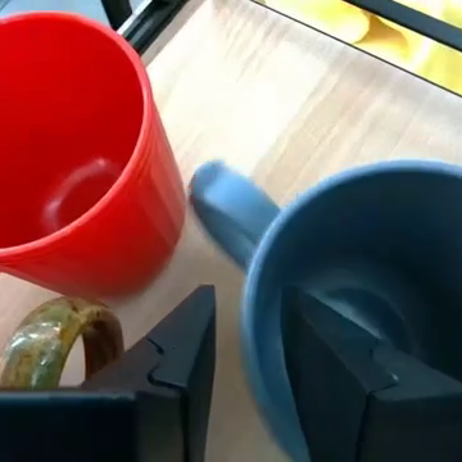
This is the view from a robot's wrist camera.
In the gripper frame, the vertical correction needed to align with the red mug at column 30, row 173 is seventeen millimetres up.
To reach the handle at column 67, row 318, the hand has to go left.
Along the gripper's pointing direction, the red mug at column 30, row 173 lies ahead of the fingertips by ninety-one millimetres.
